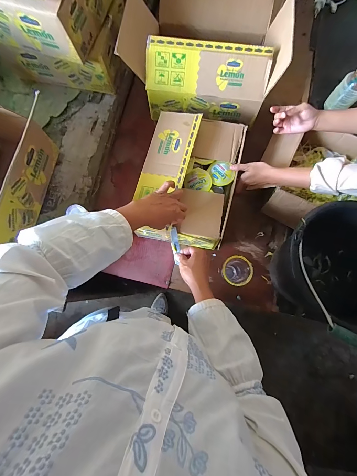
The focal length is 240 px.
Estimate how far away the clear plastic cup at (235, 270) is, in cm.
64.5
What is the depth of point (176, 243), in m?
0.58
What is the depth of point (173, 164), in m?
0.59
